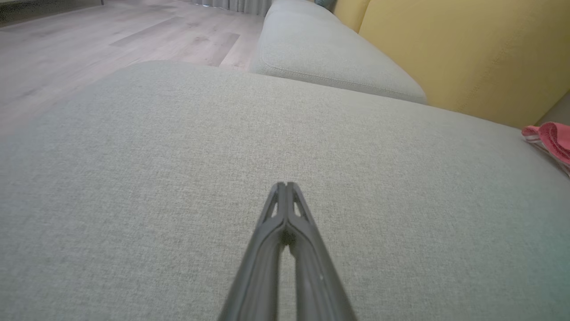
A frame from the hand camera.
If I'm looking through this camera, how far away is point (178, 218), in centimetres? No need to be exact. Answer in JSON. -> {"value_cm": 17}
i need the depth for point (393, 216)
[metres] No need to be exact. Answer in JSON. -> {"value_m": 0.20}
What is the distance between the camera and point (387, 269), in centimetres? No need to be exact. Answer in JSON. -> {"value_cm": 17}
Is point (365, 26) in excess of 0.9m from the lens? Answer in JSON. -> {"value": true}
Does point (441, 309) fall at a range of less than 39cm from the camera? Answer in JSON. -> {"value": true}
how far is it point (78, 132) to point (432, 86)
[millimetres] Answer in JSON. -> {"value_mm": 894}
